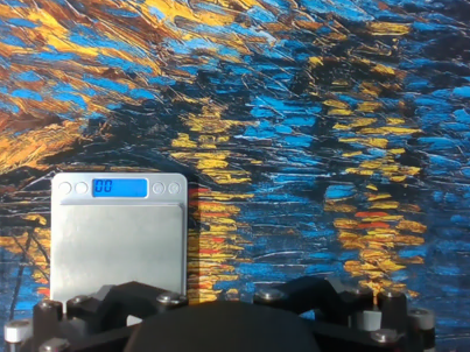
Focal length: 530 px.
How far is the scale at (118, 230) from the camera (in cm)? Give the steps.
Actual size ~ 10.3 cm
Edges: (51, 237), (186, 237)
Size in pixels = 186 - 51 = 135 px
Depth = focal length * actual size / size in pixels = 530 * 10.3 / 135 = 40.4 cm
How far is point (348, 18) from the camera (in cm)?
42.6
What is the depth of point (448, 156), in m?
0.428
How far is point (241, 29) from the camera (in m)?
0.425
